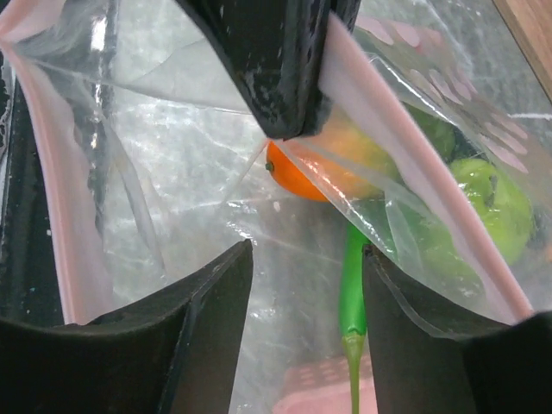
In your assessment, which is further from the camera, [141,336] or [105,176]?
[105,176]

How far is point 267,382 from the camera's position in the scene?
0.288m

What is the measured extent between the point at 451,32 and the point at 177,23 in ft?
0.806

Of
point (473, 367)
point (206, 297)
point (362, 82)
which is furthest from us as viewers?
point (206, 297)

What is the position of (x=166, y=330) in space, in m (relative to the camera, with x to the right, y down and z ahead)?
(-0.020, 0.023, 0.072)

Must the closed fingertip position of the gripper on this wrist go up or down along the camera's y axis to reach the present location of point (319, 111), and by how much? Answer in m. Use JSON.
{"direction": "up", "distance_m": 0.041}

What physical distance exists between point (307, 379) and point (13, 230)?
242mm

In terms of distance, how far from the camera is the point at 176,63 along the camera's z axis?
1.057 feet

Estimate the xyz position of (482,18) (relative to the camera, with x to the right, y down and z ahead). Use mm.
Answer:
(195, -178, 330)

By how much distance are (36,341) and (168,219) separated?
0.267 meters

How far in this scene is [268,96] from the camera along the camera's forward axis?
0.284 ft

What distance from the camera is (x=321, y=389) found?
211mm

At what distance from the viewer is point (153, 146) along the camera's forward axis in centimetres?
31.3

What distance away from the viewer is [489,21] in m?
0.330

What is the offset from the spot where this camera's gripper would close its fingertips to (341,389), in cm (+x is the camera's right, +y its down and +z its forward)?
(2.6, 8.7, 6.3)

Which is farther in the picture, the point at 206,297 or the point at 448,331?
the point at 206,297

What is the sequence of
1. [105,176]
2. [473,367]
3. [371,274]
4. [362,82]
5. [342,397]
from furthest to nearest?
[105,176], [342,397], [371,274], [362,82], [473,367]

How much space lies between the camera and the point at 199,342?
3.45 inches

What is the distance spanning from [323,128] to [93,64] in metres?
0.295

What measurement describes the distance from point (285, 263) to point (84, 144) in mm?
184

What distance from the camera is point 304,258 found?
0.987 ft

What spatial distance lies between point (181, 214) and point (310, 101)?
0.778ft

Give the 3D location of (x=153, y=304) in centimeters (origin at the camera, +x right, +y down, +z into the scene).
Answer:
(-2.8, 2.2, 9.0)

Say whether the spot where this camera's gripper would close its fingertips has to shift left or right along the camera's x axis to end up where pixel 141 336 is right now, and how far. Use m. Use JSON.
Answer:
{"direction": "left", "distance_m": 0.033}

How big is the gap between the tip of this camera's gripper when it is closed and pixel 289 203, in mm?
159

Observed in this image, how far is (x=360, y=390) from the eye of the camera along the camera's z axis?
0.211m

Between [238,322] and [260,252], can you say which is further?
[260,252]
